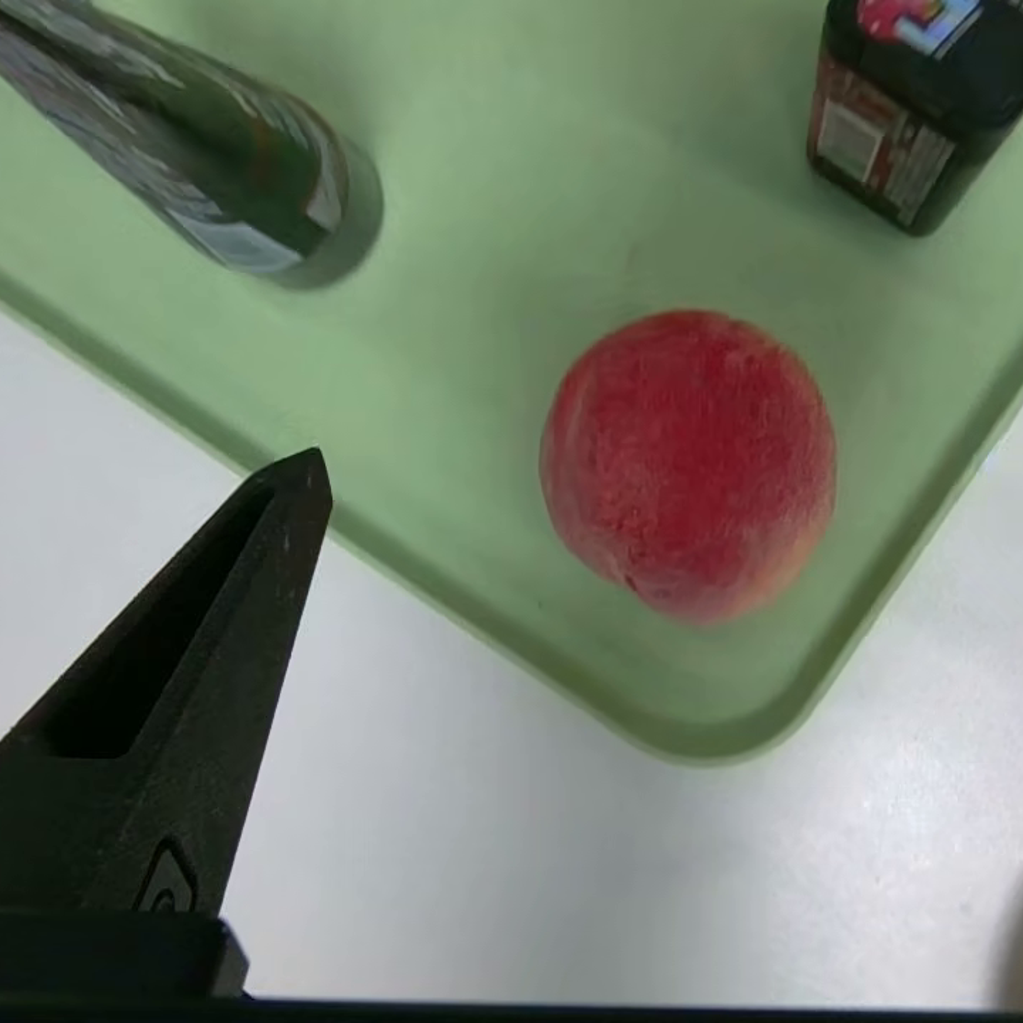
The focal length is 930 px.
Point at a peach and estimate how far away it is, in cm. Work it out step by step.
Location: (689, 428)
Edge pixels: (563, 380), (818, 538)
Size in pixels = √((818 - 563)² + (538 - 380)²) = 300 px
Actual size ≈ 6.7 cm
Distance = focal length · actual size / size in pixels = 930 · 6.7 / 300 = 20.8 cm
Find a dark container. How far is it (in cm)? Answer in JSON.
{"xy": [937, 66], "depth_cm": 17.1}
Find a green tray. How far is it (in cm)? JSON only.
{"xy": [583, 130], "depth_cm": 26.2}
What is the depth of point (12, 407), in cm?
28.3
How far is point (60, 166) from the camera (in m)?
0.280
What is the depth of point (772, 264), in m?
0.255
